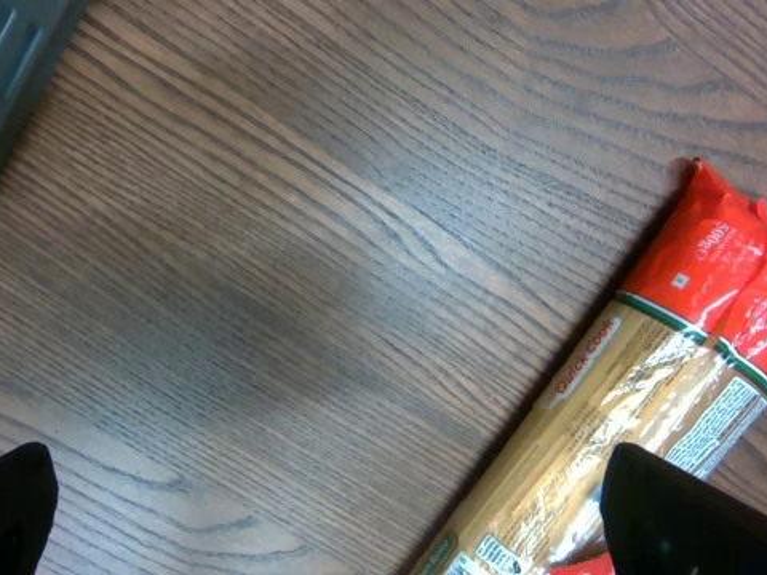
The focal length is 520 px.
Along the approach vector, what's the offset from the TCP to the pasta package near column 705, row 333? 117 millimetres from the fingertips.
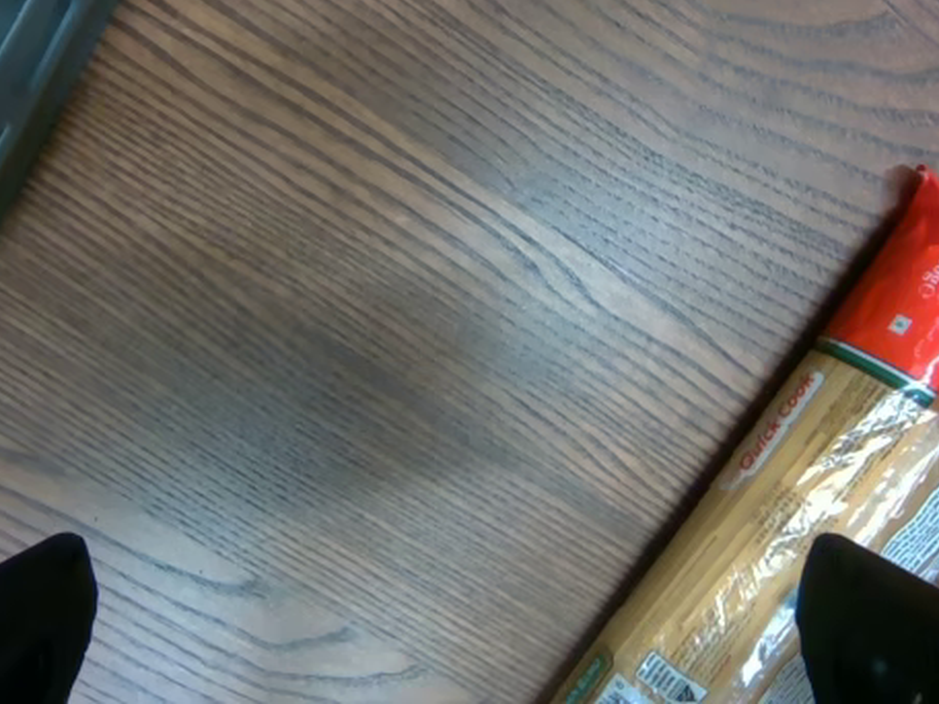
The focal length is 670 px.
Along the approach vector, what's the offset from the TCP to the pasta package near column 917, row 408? 115 millimetres from the fingertips.
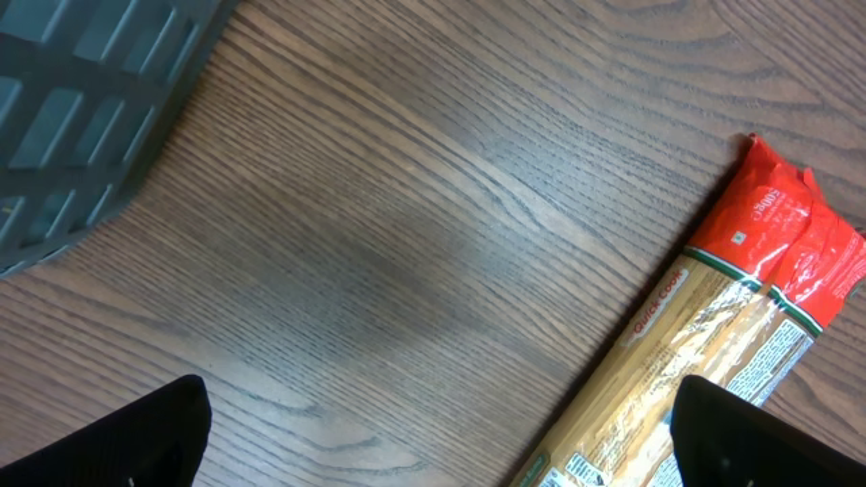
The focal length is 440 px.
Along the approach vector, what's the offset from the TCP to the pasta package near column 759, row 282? 117 millimetres from the fingertips.
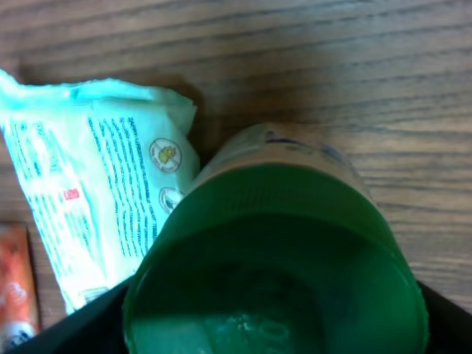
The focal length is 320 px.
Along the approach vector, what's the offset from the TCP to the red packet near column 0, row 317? 38 millimetres from the fingertips.
